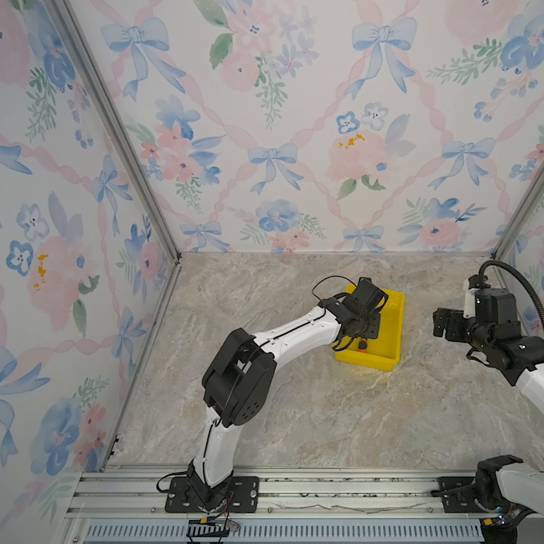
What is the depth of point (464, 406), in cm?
88.7
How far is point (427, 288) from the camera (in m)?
1.13
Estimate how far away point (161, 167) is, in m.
1.00
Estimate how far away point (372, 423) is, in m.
0.86
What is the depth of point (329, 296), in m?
1.10
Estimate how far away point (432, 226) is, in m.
1.17
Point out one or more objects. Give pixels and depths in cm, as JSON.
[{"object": "aluminium base rail", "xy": [297, 505], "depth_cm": 74.8}]
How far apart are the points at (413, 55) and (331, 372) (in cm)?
81.4
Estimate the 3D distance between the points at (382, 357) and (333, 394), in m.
0.16
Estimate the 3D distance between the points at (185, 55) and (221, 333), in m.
0.72
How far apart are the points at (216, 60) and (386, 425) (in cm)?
97.4
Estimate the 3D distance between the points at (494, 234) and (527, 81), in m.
0.50
